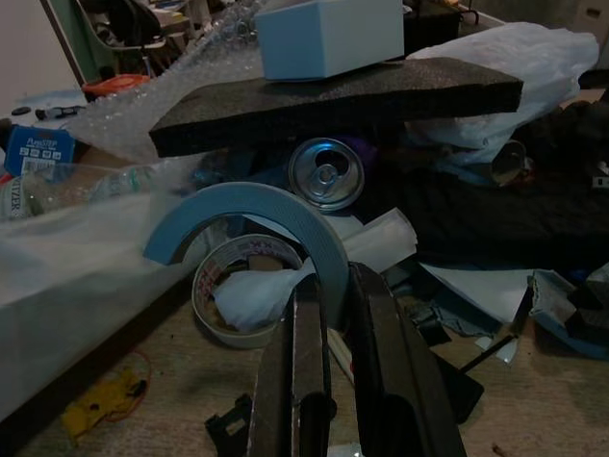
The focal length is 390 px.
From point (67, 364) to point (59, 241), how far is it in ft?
0.215

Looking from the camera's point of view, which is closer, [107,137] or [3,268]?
[3,268]

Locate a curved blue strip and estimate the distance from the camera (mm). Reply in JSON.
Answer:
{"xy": [248, 198], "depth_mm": 104}

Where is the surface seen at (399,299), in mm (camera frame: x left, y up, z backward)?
(-64, -48, -263)

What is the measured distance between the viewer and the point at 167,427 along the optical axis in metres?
0.220

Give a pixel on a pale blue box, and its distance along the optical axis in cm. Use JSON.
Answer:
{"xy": [328, 35], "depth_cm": 25.3}

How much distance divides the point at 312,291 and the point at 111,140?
33.6 cm

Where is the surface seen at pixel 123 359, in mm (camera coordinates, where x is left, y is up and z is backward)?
(119, -86, -256)

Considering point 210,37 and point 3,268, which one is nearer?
point 3,268

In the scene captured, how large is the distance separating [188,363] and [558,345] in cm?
23.3

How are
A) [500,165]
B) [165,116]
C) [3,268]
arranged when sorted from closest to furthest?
[3,268] → [165,116] → [500,165]

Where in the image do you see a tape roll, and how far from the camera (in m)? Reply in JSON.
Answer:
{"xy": [233, 338], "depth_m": 0.242}

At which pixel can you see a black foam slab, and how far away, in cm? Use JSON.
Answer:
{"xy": [333, 99], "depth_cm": 22.5}

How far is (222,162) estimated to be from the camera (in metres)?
0.306

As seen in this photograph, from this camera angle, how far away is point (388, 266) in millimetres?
200

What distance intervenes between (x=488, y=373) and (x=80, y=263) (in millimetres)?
238

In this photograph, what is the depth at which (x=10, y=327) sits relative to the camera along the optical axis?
0.591ft

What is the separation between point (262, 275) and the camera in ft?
0.827

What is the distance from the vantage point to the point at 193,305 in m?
0.244

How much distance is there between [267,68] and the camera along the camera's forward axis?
0.292 m

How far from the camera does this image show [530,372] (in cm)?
22.7
